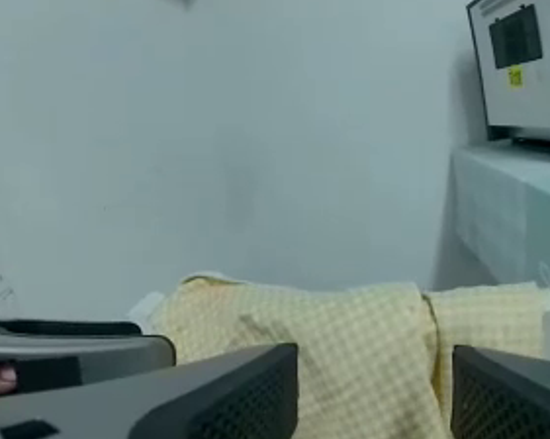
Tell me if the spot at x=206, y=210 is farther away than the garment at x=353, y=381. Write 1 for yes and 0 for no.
1
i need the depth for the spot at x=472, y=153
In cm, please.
approx. 79 cm
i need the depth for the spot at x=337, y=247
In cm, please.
approx. 126 cm
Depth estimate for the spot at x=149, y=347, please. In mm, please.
approx. 145 mm
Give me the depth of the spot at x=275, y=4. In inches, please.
approx. 40 in
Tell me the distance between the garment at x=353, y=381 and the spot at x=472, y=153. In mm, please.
approx. 930 mm
